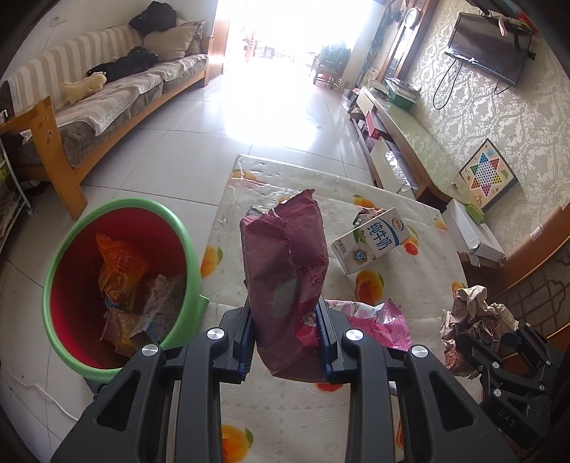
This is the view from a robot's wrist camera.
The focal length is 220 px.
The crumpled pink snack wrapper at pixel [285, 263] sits 3 in from the camera.
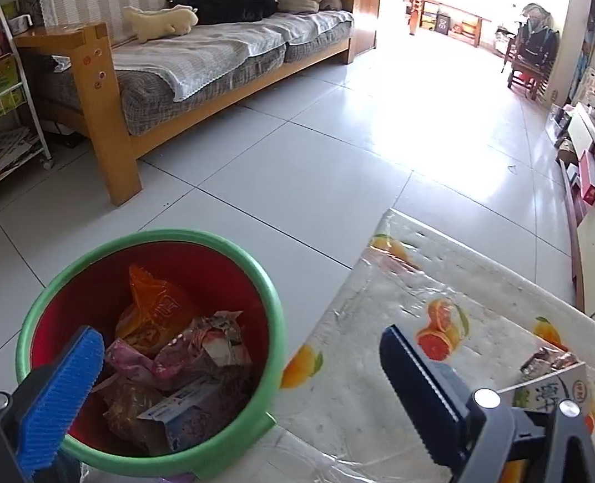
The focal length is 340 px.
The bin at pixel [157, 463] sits 7 in from the camera.
